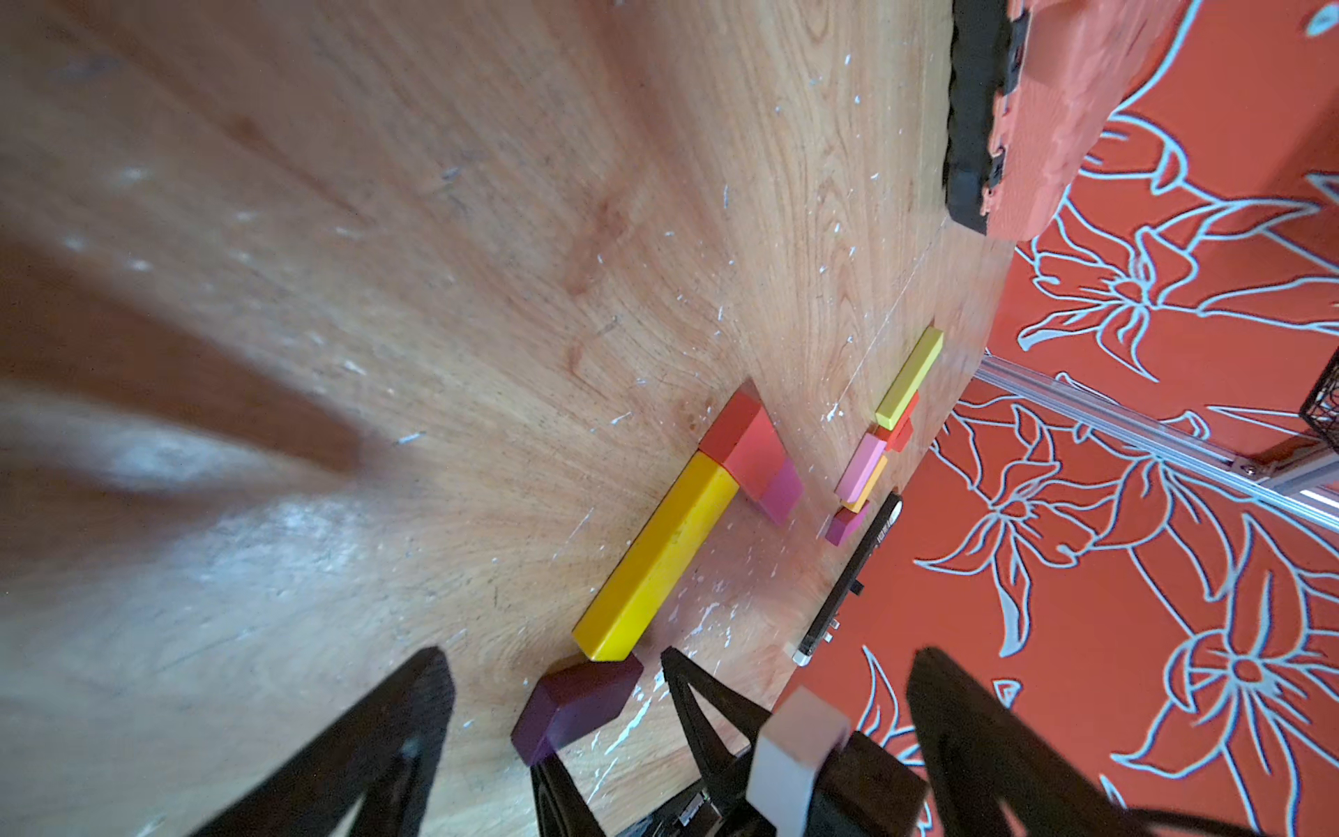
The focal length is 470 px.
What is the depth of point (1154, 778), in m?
0.61
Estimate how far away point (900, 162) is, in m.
0.23
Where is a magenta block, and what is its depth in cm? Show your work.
Location: (579, 699)
Edge pixels: (511, 735), (640, 662)
Span in the image = sqrt((640 - 511)^2 + (735 - 662)^2) = 148 px
Actual span ≈ 6.3 cm
Depth = focal length * actual span / span in the image = 470 * 6.3 / 148 = 20.0 cm
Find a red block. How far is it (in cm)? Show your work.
Location: (741, 440)
Edge pixels: (729, 473), (769, 416)
Span in the image = sqrt((769 - 729)^2 + (473 - 416)^2) = 70 px
Actual span ≈ 2.9 cm
Depth = focal length * actual span / span in the image = 470 * 2.9 / 70 = 19.5 cm
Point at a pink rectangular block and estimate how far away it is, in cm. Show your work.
Location: (872, 446)
Edge pixels: (841, 501), (878, 436)
Span in the image = sqrt((878 - 841)^2 + (501 - 436)^2) = 75 px
Actual span ≈ 6.3 cm
Depth = focal length * actual span / span in the image = 470 * 6.3 / 75 = 39.5 cm
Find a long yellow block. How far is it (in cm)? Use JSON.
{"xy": [625, 605], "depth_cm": 19.2}
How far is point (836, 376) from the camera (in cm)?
29.8
